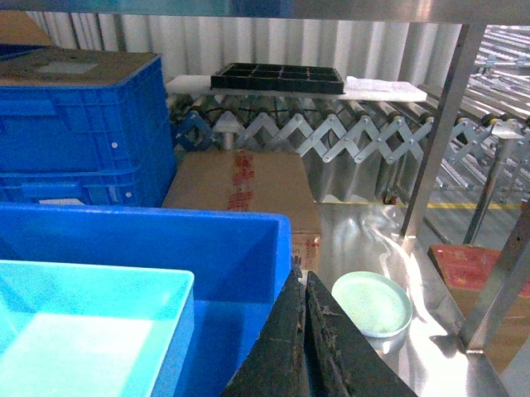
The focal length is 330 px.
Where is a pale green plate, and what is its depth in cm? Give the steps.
Position in the image: (371, 303)
Opposite edges: (351, 272), (401, 334)
Apparent span = sqrt((401 - 351)^2 + (334 - 272)^2) = 80 px
Actual span: about 19.0 cm
Depth = focal length * actual span / apparent span = 330 * 19.0 / 80 = 78.4 cm
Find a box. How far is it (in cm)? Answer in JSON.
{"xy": [84, 332], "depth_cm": 49.0}
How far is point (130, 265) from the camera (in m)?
0.515
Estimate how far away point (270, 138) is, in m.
1.099
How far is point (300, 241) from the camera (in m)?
0.749
